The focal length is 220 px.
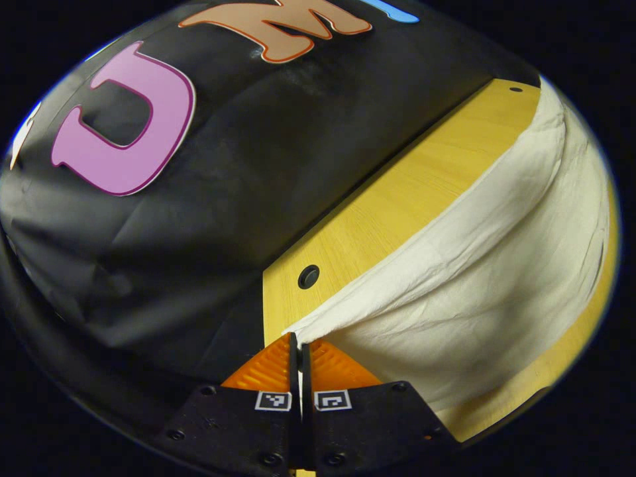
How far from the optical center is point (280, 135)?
0.302 metres

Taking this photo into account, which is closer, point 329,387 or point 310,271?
point 329,387

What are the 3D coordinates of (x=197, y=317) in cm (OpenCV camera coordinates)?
(-29.0, 21.9, 42.3)

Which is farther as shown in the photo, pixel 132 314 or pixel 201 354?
pixel 201 354

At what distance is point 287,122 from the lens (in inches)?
11.51

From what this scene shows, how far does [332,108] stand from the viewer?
30.1 cm

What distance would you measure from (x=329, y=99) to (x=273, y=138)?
12.5 cm

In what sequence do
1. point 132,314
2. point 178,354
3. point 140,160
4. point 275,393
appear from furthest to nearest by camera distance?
point 178,354 > point 132,314 > point 140,160 > point 275,393

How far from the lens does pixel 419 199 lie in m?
0.310

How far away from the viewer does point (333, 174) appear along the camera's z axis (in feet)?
1.263

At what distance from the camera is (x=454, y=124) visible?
33.9 centimetres

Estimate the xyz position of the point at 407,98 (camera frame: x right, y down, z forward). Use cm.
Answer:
(18.9, -32.4, 31.5)

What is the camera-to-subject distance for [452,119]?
35.1 centimetres

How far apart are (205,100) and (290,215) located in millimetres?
288

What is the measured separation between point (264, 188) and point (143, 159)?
222mm

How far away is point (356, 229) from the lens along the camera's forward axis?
0.369 metres

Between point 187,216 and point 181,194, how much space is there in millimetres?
47
